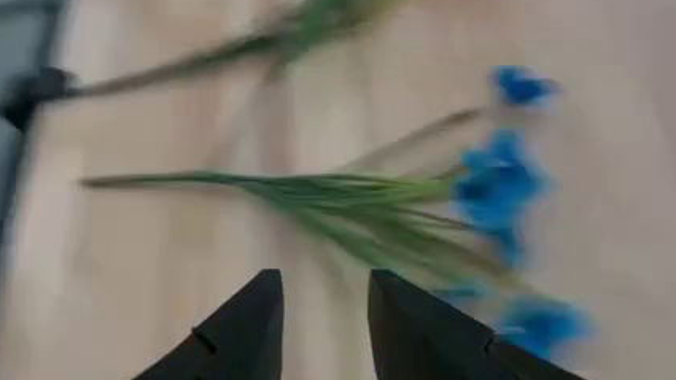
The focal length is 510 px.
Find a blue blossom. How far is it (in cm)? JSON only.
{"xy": [522, 88], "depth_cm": 26.4}
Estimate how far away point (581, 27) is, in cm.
29.5
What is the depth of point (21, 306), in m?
0.29
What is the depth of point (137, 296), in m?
0.28
